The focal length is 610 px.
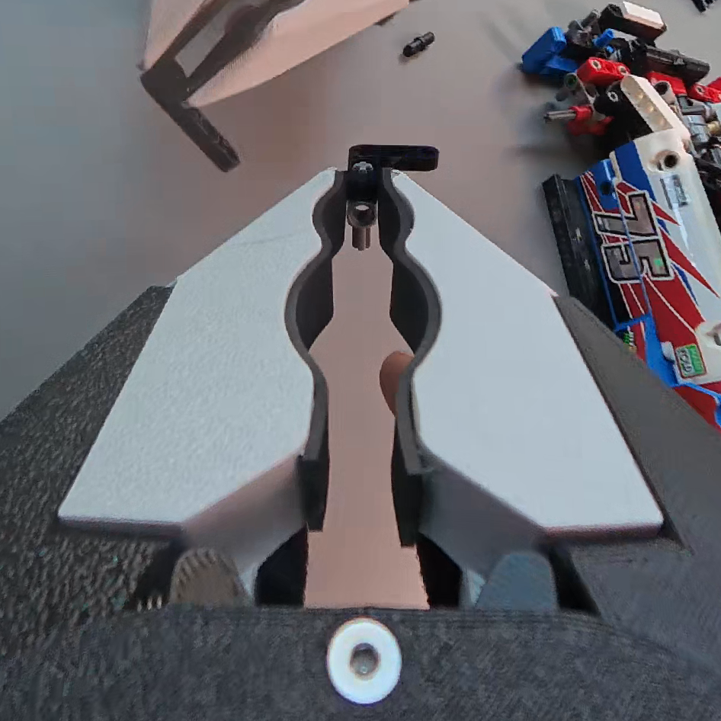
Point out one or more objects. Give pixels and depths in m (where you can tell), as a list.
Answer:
- black pin (418, 44): 0.224 m
- loose sub-assembly (618, 62): 0.241 m
- black L-shaped beam (392, 158)

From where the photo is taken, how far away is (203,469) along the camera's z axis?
0.240 feet

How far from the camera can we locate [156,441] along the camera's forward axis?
7.6 centimetres

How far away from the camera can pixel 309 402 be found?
80mm

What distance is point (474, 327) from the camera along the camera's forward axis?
0.09 m

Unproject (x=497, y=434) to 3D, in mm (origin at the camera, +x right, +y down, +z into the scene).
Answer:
(16, 8, 76)

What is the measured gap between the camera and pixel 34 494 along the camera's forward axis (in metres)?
0.07

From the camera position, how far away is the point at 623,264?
8.74 inches

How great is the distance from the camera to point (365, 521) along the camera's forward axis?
18.0 cm

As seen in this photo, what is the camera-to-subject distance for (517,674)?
0.06m

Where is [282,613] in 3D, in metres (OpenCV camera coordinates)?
(-0.007, 0.020, 0.058)
